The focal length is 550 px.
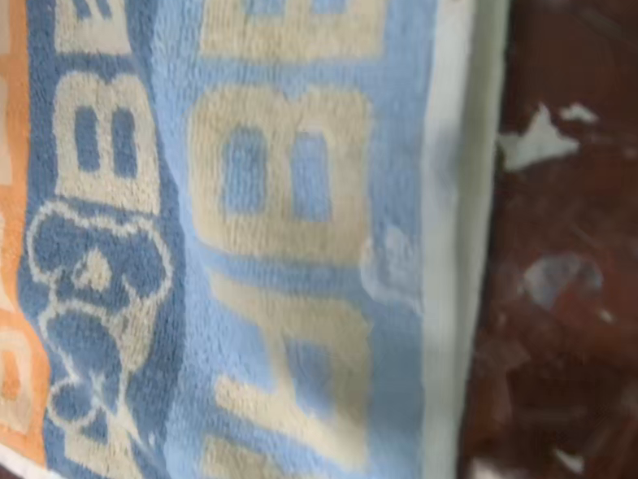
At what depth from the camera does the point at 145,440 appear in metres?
0.15

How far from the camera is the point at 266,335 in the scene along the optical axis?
12.6 centimetres

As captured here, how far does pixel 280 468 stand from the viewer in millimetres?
131

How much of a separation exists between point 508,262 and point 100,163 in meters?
0.10

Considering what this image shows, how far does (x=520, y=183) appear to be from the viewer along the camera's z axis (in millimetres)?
109

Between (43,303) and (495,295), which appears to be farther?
(43,303)

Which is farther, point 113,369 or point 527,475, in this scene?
point 113,369

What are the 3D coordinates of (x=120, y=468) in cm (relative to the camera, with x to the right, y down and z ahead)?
(-6.1, 6.5, 15.8)

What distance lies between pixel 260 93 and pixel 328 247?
3.4 centimetres

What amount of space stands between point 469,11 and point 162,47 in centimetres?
6.7

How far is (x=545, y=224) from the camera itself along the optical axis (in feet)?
0.35

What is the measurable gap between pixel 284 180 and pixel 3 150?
0.10m

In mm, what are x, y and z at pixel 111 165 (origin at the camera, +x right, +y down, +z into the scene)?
(-57, -19, 141)

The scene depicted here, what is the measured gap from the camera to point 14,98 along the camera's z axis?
0.15m

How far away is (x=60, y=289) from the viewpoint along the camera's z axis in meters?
0.16

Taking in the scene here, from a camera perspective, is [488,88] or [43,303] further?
[43,303]

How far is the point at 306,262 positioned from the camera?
119 millimetres

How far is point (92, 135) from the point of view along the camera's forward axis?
142 mm

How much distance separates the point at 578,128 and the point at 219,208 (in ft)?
0.23

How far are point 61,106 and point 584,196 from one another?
12.8 centimetres

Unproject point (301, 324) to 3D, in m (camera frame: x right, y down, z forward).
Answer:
(-0.005, 0.018, 0.122)
